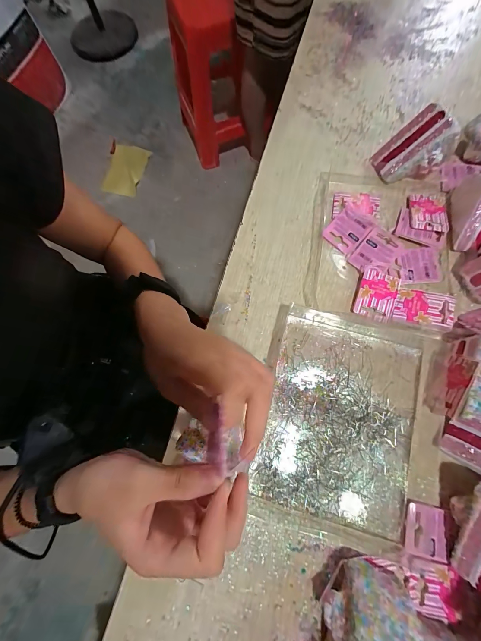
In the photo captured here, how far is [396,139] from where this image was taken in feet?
1.14

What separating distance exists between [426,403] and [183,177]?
1298mm

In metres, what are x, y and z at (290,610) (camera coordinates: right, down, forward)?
(0.048, 0.278, 0.254)

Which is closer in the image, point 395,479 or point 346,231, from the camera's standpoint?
point 395,479

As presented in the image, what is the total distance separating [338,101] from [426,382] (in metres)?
0.42

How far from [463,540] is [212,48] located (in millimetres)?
1413

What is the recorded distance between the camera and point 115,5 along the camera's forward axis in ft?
5.45

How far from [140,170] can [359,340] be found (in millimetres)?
1319

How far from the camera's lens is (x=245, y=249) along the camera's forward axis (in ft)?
1.14

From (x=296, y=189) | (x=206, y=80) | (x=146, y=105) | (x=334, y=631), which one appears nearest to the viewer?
(x=334, y=631)

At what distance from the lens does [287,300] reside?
328 mm

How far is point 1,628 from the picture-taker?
0.81 m

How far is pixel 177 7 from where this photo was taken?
92.7 cm

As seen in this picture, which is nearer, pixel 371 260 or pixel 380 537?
pixel 380 537

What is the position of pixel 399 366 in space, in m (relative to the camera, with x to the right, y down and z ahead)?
(0.182, 0.053, 0.304)

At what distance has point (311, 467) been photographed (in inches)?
11.09

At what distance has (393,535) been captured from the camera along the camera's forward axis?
0.864ft

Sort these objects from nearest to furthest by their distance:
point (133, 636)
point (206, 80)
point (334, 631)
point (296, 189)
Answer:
point (334, 631)
point (133, 636)
point (296, 189)
point (206, 80)

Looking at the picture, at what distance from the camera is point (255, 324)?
12.72 inches

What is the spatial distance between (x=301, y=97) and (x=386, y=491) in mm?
540

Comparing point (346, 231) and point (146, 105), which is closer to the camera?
point (346, 231)

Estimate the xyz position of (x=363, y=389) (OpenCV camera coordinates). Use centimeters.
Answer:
(13.8, 7.7, 29.6)

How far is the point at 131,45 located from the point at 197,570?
88.18 inches
